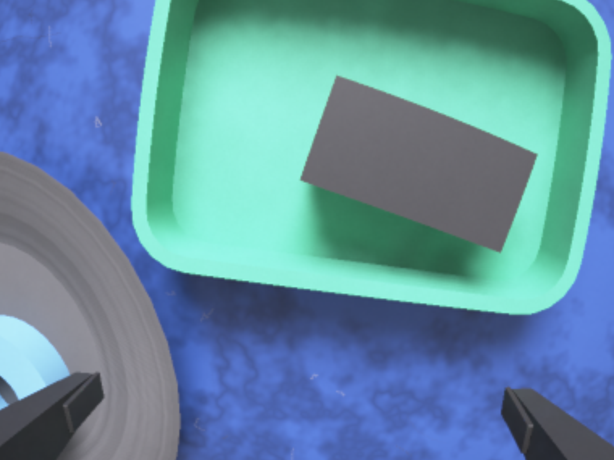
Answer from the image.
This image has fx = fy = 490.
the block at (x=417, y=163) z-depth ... 144mm
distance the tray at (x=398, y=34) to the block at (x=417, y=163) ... 59mm
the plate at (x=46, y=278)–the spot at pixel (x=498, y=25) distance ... 213mm
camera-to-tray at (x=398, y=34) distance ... 170mm
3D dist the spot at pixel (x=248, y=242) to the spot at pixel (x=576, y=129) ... 129mm
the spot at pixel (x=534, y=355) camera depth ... 188mm
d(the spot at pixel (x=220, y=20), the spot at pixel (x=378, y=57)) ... 61mm
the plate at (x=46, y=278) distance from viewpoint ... 194mm
